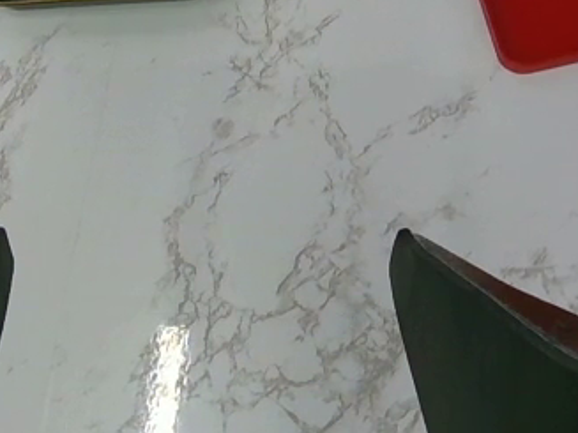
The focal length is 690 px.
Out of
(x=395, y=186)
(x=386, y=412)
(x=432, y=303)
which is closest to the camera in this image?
(x=432, y=303)

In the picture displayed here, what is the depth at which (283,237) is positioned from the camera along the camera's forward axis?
38.3 cm

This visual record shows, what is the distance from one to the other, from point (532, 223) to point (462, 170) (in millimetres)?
43

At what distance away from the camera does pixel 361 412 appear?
0.356 m

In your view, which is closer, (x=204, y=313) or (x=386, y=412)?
(x=386, y=412)

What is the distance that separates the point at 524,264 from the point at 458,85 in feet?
0.332

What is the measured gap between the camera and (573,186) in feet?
1.194

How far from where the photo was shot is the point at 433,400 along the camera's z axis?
13.1cm

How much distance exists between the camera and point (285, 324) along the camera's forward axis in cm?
37.2

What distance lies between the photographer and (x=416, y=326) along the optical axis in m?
0.140

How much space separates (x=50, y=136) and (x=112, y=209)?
2.68 inches

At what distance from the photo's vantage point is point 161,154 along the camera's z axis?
407 mm

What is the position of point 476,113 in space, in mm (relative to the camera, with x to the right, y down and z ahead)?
(100, -56, 381)

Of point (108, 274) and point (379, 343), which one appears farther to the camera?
point (108, 274)

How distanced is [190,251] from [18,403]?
0.429 ft

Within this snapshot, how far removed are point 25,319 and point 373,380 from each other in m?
0.201

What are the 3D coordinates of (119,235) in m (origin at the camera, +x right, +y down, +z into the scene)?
(-0.100, 0.011, 0.399)

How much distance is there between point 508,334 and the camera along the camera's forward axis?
0.099 metres

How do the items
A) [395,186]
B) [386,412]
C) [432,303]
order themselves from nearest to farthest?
1. [432,303]
2. [386,412]
3. [395,186]

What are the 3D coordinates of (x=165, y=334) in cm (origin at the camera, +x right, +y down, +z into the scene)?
(-6.8, 6.5, 38.1)

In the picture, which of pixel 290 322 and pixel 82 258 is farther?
pixel 82 258

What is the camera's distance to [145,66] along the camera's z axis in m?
0.423

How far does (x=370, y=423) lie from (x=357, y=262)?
7.9 cm
